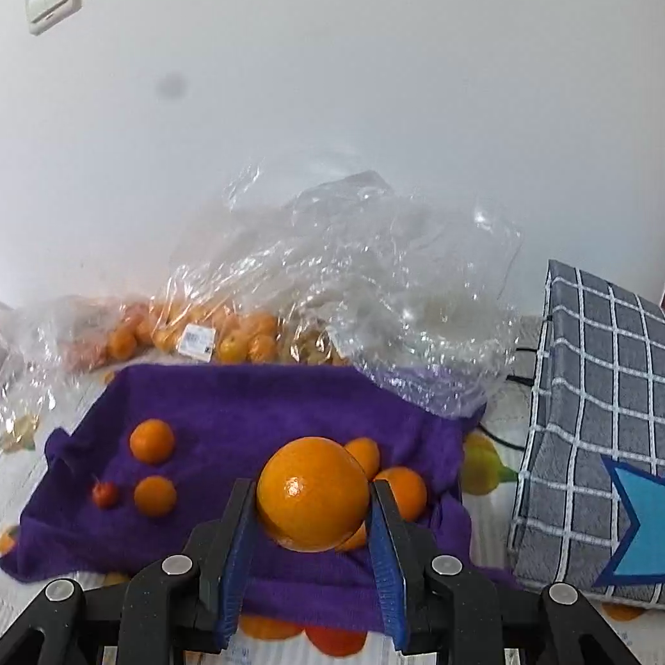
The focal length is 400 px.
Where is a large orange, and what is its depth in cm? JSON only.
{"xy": [312, 490], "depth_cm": 10.6}
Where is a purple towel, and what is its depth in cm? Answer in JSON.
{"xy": [231, 415], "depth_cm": 36.9}
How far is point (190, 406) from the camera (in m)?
0.382
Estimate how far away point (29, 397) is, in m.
0.398
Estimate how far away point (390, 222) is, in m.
0.252
